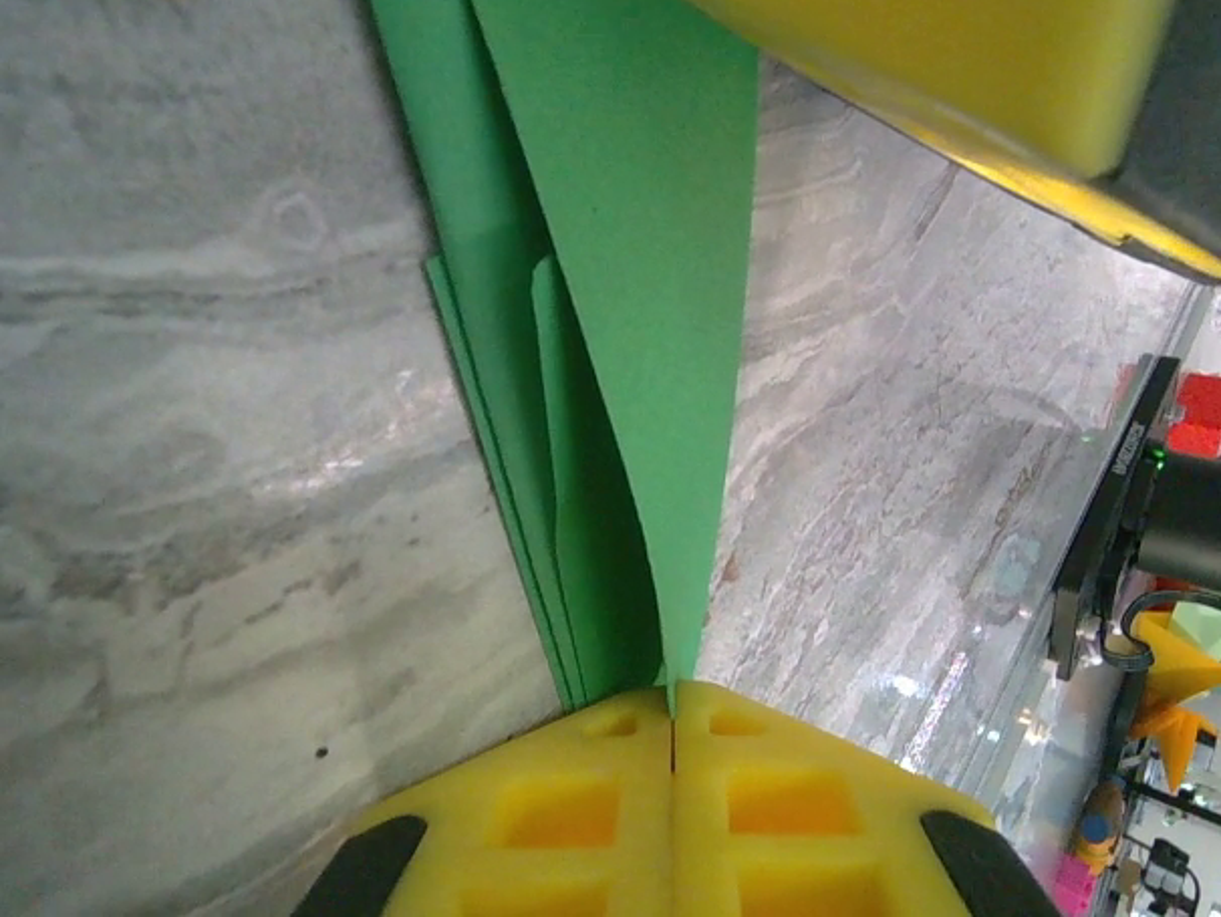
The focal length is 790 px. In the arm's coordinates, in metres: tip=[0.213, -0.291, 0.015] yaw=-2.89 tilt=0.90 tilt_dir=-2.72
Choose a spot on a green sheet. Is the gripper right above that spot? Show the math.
Green sheet: pixel (579, 109)
Going straight down, the gripper lands at: (637, 716)
Error right in the picture ≈ -0.013 m
Error up in the picture ≈ 0.067 m
Picture right, in the arm's axes = (cos(yaw), sin(yaw)) = (cos(-2.89), sin(-2.89)) = (-0.969, -0.249)
Picture up, in the arm's axes = (-sin(yaw), cos(yaw)) = (0.249, -0.969)
Move = error right * picture right + error up * picture up = -0.013 * (-0.969, -0.249) + 0.067 * (0.249, -0.969) = (0.029, -0.062) m
Goal = tip + move = (0.213, -0.291) + (0.029, -0.062) = (0.242, -0.353) m
Length of the move = sqrt(0.029^2 + (-0.062)^2) = 0.068 m
Lined up (within 0.02 m)? 0.068 >= 0.02, so no
